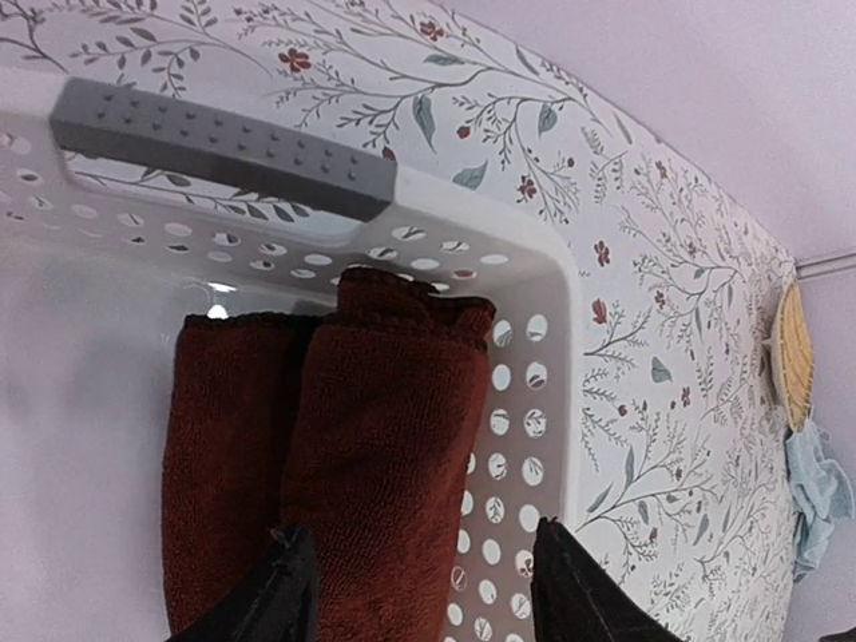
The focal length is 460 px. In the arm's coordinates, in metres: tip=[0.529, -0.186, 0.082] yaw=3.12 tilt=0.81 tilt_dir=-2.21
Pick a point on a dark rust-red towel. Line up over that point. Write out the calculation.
Dark rust-red towel: pixel (396, 373)
Going straight down, the gripper lands at: (383, 523)
Error right in the image ≈ 0.004 m
Error up in the image ≈ 0.040 m
Image right, in the arm's axes = (cos(yaw), sin(yaw)) = (cos(3.12), sin(3.12)) = (-1.000, 0.022)
Image up, in the arm's axes = (-sin(yaw), cos(yaw)) = (-0.022, -1.000)
Move = error right × image right + error up × image up = 0.004 × (-1.000, 0.022) + 0.040 × (-0.022, -1.000) = (-0.005, -0.040) m
Target = tip + move = (0.529, -0.186) + (-0.005, -0.040) = (0.524, -0.226) m
Length of the move = √((-0.005)² + (-0.040)²) = 0.040 m
Lined up already (within 0.02 m)? 0.040 ≥ 0.02, so no
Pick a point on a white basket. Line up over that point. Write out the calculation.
White basket: pixel (135, 250)
Going straight down, the gripper lands at: (383, 523)
Error right in the image ≈ -0.072 m
Error up in the image ≈ 0.079 m
Image right, in the arm's axes = (cos(yaw), sin(yaw)) = (cos(3.12), sin(3.12)) = (-1.000, 0.022)
Image up, in the arm's axes = (-sin(yaw), cos(yaw)) = (-0.022, -1.000)
Move = error right × image right + error up × image up = -0.072 × (-1.000, 0.022) + 0.079 × (-0.022, -1.000) = (0.070, -0.081) m
Target = tip + move = (0.529, -0.186) + (0.070, -0.081) = (0.599, -0.267) m
Length of the move = √(0.070² + (-0.081)²) = 0.107 m
Lined up already (within 0.02 m)? 0.107 ≥ 0.02, so no
